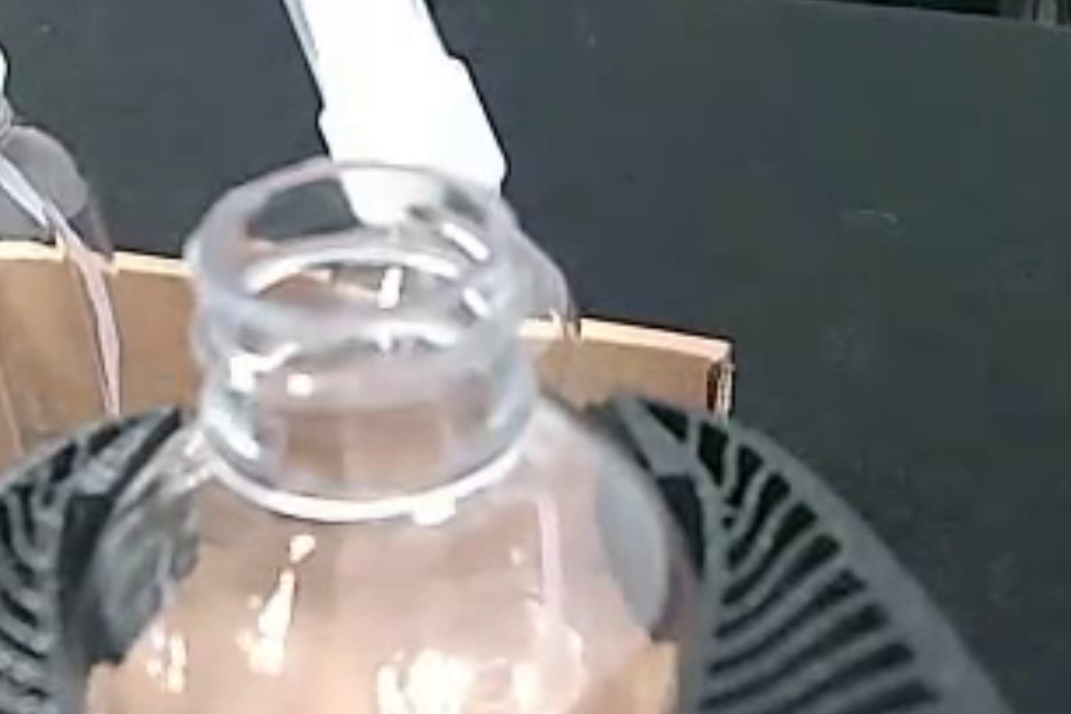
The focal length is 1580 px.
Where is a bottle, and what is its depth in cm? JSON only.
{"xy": [386, 600], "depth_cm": 10.1}
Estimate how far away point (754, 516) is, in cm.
10.2
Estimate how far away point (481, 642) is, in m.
0.10
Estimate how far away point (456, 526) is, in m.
0.10
